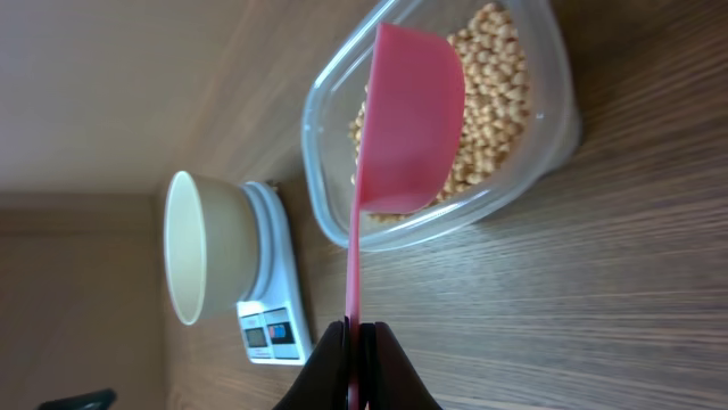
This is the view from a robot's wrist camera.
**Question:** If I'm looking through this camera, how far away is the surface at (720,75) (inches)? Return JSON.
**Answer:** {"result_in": 5.6}

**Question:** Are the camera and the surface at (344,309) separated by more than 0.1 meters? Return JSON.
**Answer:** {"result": true}

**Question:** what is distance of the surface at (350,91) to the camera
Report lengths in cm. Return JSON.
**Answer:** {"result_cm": 23.7}

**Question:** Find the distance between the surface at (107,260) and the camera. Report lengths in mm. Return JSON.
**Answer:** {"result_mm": 1006}

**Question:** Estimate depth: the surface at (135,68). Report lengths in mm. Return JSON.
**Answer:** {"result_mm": 600}

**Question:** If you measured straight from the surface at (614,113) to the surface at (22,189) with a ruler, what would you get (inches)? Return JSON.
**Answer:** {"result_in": 47.5}

